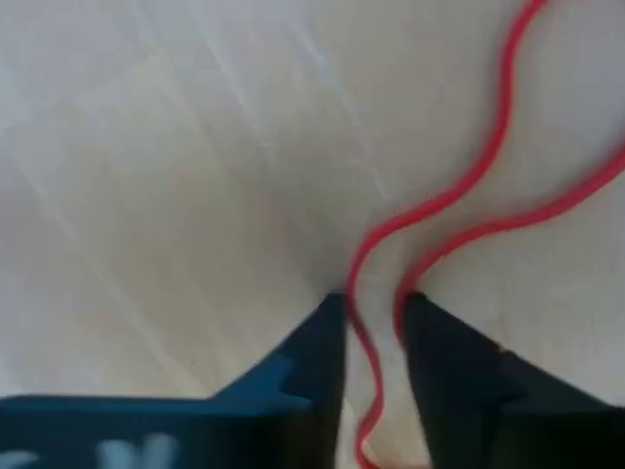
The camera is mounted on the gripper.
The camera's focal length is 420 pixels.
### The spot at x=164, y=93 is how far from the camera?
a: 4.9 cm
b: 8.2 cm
b

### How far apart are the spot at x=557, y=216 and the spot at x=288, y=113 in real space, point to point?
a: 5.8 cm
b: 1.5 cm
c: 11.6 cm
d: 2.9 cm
a

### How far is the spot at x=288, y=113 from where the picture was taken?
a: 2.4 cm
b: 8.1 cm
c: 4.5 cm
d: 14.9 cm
b

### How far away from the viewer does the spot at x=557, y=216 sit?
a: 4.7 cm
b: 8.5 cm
b

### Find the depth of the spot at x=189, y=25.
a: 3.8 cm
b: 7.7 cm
b

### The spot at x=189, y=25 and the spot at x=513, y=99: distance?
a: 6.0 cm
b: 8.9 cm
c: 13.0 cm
a

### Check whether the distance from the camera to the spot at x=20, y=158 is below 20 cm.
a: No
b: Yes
b

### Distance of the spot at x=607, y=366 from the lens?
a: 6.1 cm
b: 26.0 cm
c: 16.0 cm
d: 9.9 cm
d

